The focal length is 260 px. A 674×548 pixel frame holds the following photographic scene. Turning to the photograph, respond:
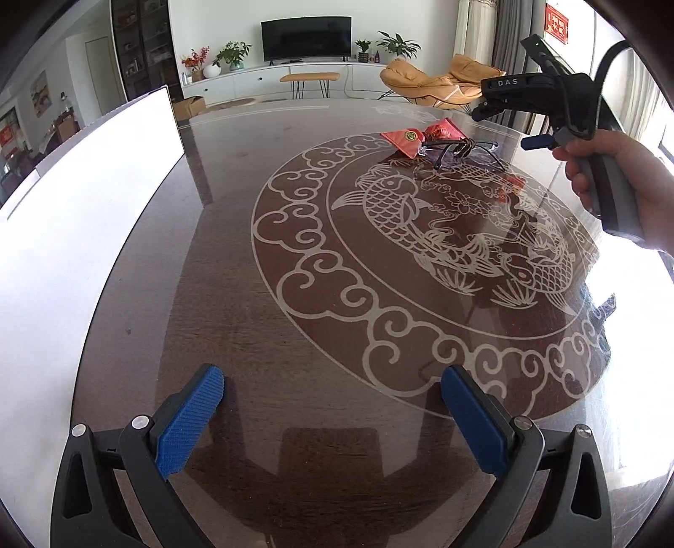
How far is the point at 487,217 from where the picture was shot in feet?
0.61

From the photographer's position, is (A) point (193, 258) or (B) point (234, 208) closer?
(A) point (193, 258)

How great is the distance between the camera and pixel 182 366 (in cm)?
11.7

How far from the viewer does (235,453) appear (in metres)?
0.09

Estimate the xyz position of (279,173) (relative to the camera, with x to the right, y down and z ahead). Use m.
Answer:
(-0.048, -0.108, 0.220)

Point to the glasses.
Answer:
[459, 150]

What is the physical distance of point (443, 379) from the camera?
0.11 metres

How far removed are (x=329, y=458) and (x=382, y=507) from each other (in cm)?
3.4

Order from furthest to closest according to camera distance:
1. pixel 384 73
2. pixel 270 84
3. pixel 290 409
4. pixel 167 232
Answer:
pixel 270 84 > pixel 384 73 > pixel 167 232 > pixel 290 409

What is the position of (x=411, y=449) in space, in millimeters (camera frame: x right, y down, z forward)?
(36, 70, 95)

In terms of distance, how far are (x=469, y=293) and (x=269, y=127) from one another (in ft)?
1.07

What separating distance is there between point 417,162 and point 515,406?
237 mm

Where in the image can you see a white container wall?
[84,211]

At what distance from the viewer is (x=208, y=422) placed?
10.1 centimetres

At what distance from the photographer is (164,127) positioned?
0.21m

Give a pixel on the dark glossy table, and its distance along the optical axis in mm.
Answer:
(253, 316), 135 mm

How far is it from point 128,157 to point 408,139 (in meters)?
0.28

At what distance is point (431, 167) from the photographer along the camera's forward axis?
0.23m

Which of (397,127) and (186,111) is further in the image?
(186,111)

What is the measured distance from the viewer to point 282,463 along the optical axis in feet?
0.30
